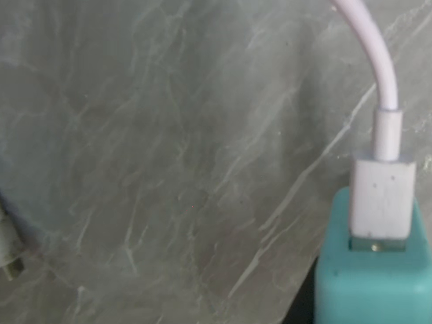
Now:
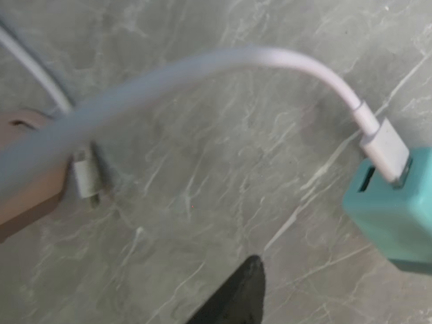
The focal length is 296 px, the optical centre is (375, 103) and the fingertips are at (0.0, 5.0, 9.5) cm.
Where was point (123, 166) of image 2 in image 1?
[46, 223]
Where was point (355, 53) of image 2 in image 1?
[301, 68]
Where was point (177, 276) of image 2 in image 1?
out of view
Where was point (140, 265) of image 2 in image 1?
out of view
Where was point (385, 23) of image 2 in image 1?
[334, 28]
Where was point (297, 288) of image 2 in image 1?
out of view
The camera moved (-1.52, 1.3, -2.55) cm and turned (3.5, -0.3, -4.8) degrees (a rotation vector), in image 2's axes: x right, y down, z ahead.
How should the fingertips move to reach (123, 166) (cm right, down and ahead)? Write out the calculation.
In image 1: (46, 223)
Lens distortion: small
With the camera's turn undone = (46, 223) rotated by (-3.5, 0.3, 4.8) degrees = (32, 215)
Disparity in x = 32 − 123 = -91 px
Pixels from centre = 32 − 375 = -343 px
Depth = (focal length × move right − pixels from centre × move ahead) ÷ disparity = (296 × (-1.52) − (-343) × (-2.55)) ÷ (-91) = (-449.92 − 874.65) ÷ (-91) = -1324.57 ÷ (-91) = 14.6 cm
Right of the camera ≈ -12.4 cm
Down from the camera ≈ 2.9 cm
From the fingertips = (right, down, depth) − fingertips = (-12.4, 2.9, 14.6) − (0.0, 5.0, 9.5) = (-12.4, -2.1, 5.1) cm
Between the fingers? no
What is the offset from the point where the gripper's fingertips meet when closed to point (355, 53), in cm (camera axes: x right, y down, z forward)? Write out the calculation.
In image 1: (301, 68)
Lens distortion: small
With the camera's turn undone = (301, 68) rotated by (-3.5, 0.3, 4.8) degrees = (305, 80)
Disparity in x = 305 − 355 = -50 px
Pixels from centre = 305 − 375 = -70 px
Depth = (focal length × move right − pixels from centre × move ahead) ÷ disparity = (296 × (-1.52) − (-70) × (-2.55)) ÷ (-50) = (-449.92 − 178.5) ÷ (-50) = -628.42 ÷ (-50) = 12.6 cm
Right of the camera = (x − centre x) × depth ÷ focal length = (355 − 375) × 12.6 ÷ 296 = -0.9 cm
Down from the camera = (y − centre y) × depth ÷ focal length = (53 − 103) × 12.6 ÷ 296 = -2.1 cm
From the fingertips = (right, down, depth) − fingertips = (-0.9, -2.1, 12.6) − (0.0, 5.0, 9.5) = (-0.9, -7.1, 3.1) cm
Between the fingers? no
